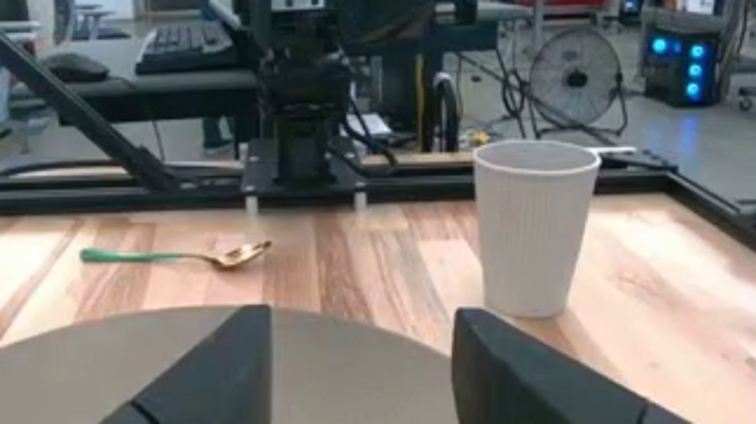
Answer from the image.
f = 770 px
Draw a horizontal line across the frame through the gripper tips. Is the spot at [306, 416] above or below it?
below
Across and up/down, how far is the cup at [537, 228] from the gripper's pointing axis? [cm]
right: 14.6 and down: 13.0
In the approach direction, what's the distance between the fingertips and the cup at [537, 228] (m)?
0.360
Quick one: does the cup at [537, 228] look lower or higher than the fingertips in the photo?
higher
